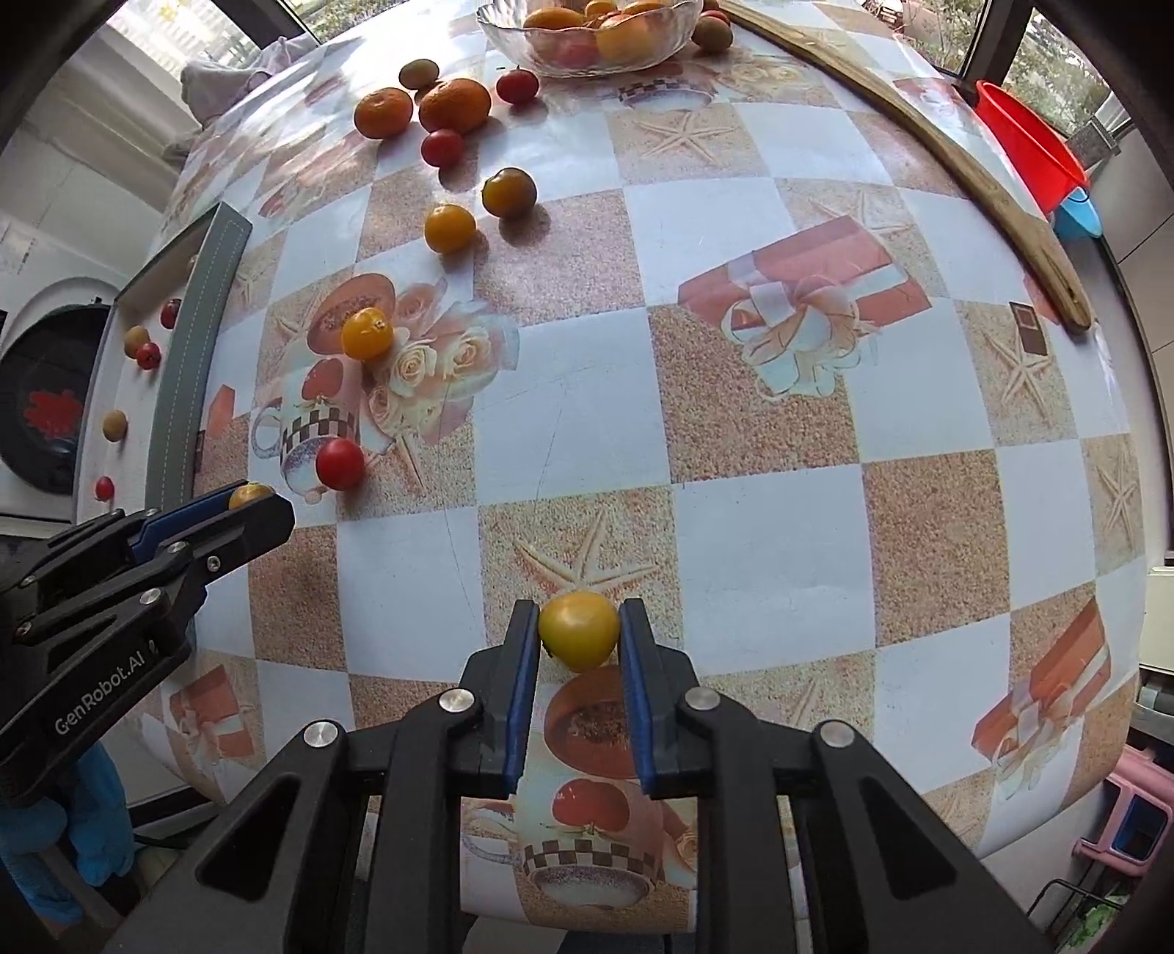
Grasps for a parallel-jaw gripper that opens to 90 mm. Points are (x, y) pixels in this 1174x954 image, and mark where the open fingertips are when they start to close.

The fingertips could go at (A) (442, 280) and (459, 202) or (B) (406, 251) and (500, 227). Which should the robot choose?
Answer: A

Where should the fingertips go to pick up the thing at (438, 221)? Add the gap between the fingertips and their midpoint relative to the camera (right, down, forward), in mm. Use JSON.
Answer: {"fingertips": [[440, 197], [470, 288]], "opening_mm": 64, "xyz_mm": [-52, -113, 164]}

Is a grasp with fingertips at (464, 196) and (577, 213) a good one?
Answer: Yes

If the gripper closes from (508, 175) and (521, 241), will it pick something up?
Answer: Yes

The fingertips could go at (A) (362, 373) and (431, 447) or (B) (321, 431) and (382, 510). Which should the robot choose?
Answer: B

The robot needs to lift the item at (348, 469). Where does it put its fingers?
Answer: [[338, 519], [364, 417]]

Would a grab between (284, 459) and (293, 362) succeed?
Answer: No

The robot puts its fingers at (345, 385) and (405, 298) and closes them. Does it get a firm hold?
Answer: Yes

